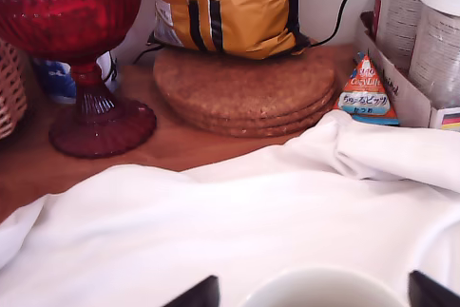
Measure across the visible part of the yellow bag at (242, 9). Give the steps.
Actual size ≈ 13.6 cm
Endpoints: (156, 9), (297, 9)
Apparent size = 297 − 156 = 141 px
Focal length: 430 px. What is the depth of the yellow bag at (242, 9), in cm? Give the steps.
Depth = focal length × actual size / apparent size = 430 × 13.6 / 141 = 41.5 cm
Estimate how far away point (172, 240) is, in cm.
29.2
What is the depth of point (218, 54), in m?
0.445
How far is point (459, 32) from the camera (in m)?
0.329
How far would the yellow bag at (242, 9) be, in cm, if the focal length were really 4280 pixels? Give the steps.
Depth = focal length × actual size / apparent size = 4280 × 13.6 / 141 = 412.8 cm
